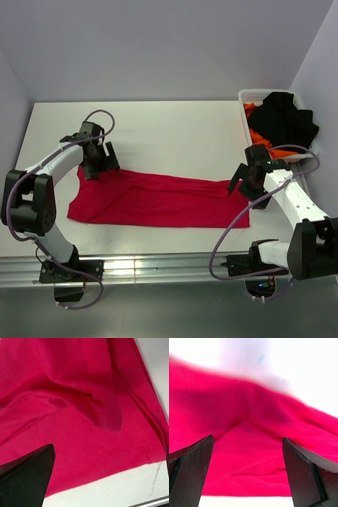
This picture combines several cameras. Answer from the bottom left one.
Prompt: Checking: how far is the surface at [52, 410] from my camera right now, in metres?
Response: Around 0.212m.

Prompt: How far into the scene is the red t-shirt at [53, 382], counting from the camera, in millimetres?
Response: Maybe 184mm.

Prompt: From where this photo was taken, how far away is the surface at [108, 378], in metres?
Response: The camera is 0.172m from the surface at [108, 378].

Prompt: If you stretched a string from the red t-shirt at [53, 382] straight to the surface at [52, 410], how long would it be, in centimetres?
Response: Around 3.7cm.

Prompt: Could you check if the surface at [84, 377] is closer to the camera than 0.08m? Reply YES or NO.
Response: NO.

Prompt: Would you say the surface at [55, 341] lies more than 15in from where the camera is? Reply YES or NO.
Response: NO.

